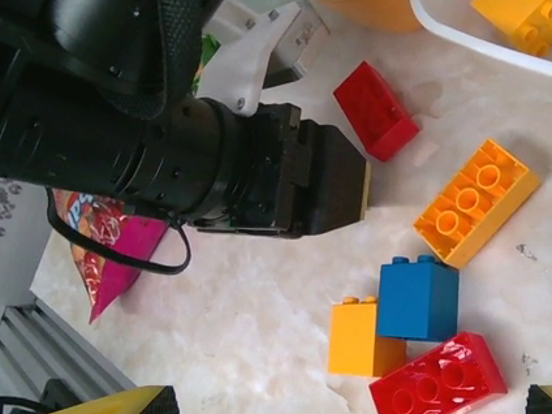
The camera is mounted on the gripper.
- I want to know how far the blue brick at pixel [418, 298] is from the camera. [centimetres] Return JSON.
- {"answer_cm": 26.0}
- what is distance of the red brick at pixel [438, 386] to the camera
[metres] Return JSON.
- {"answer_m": 0.250}
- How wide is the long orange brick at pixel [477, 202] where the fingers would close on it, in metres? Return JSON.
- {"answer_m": 0.036}
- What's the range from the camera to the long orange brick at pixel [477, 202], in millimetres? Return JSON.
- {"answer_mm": 265}
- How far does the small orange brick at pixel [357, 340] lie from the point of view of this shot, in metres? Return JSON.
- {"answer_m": 0.277}
